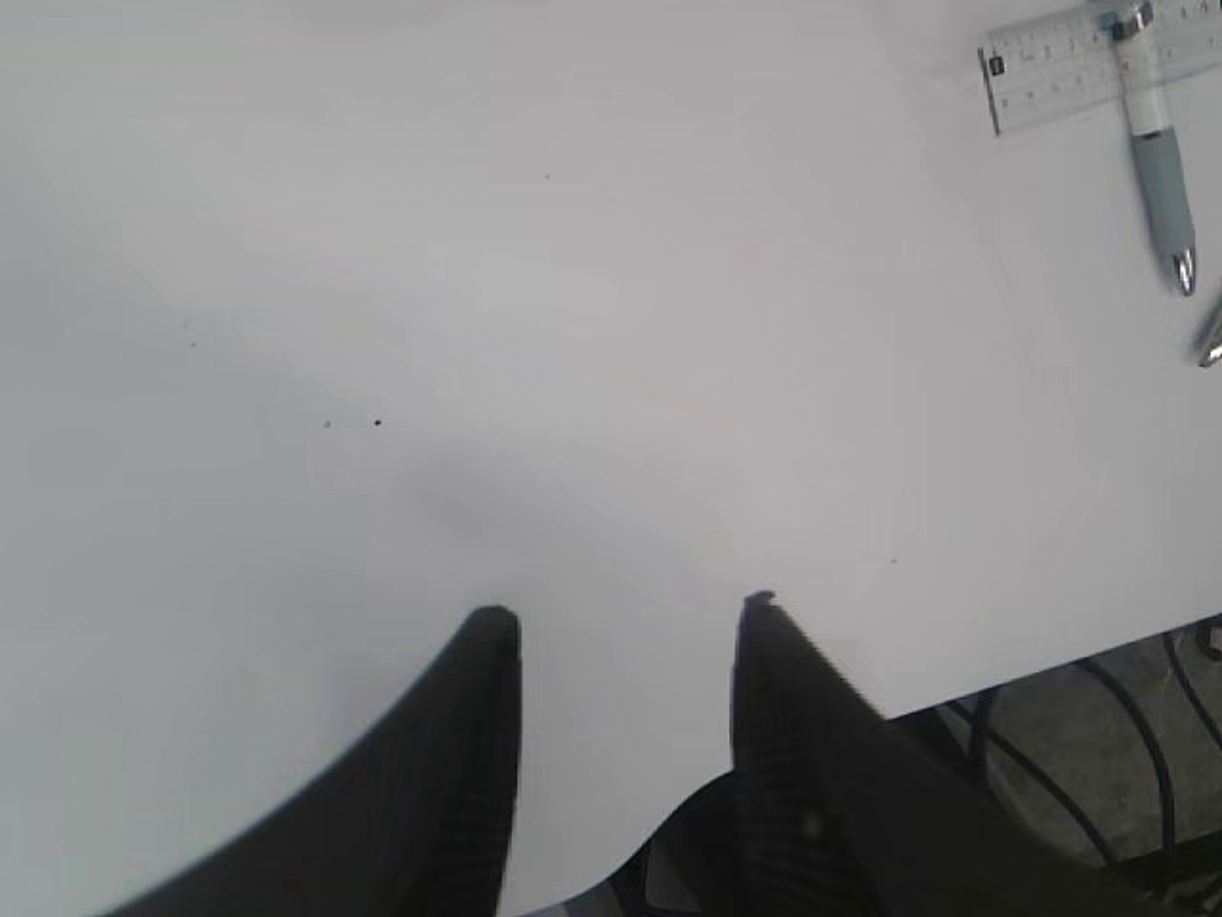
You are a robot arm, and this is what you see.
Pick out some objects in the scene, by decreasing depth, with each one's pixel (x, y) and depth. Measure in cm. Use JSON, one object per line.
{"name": "gray and white pen", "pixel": [1211, 354], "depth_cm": 31.4}
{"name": "gray and white pen", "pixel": [1159, 169], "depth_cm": 29.4}
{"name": "clear plastic ruler", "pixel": [1045, 69], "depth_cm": 28.4}

